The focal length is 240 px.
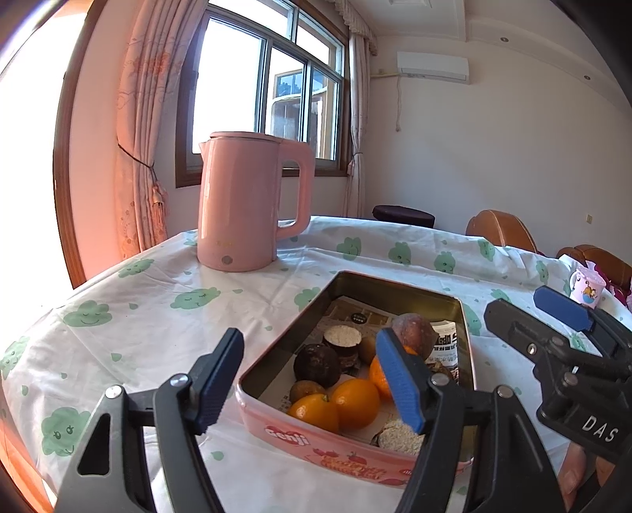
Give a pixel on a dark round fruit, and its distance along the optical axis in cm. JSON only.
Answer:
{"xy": [316, 365], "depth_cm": 16.5}

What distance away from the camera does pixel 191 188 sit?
97.7 centimetres

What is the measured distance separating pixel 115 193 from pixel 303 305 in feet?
2.767

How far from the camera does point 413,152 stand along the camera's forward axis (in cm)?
214.4

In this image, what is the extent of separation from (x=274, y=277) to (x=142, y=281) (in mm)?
196

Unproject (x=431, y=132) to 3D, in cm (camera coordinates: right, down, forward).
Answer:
(126.3, -142.8, 197.1)

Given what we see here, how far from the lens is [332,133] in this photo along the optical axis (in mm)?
2072

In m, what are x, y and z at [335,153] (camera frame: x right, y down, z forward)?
(0.257, -1.137, 2.156)

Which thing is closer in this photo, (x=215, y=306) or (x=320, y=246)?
(x=215, y=306)

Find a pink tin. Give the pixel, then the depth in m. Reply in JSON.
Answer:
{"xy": [300, 438], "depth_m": 0.110}

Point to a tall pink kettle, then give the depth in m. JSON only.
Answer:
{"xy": [245, 205], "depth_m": 0.341}

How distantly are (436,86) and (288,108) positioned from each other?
1.683 m

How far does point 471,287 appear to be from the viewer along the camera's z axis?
357 millimetres

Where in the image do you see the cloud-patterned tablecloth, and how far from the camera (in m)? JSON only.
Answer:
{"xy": [138, 315], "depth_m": 0.225}

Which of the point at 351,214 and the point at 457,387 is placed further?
the point at 351,214

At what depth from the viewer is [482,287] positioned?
359 millimetres

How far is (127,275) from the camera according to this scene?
0.269 metres

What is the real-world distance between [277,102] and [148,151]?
110.6 centimetres

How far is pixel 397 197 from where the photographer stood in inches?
94.32

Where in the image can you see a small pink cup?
[588,289]

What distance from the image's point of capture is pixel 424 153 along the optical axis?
2095 millimetres

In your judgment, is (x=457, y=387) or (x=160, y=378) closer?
(x=457, y=387)

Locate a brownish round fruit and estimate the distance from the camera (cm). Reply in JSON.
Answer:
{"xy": [415, 334], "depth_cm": 18.4}
